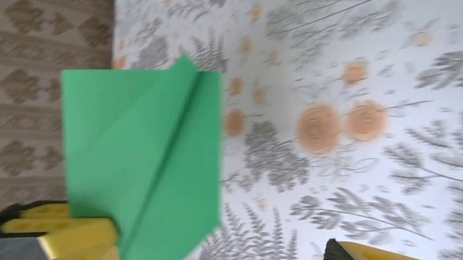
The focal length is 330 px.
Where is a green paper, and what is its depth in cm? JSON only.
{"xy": [143, 128], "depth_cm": 19.0}
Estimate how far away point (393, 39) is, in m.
0.226
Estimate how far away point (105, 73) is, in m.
0.189
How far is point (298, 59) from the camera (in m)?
0.292
